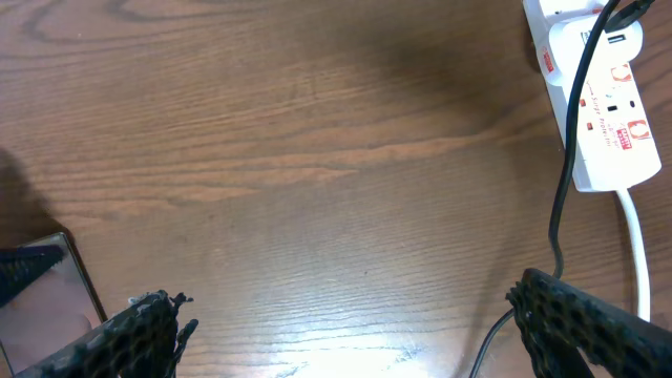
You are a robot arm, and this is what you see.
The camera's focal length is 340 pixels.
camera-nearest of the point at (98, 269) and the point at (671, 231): The point at (671, 231)
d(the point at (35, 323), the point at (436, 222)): 44.0 centimetres
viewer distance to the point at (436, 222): 33.4 centimetres
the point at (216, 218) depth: 36.0 centimetres
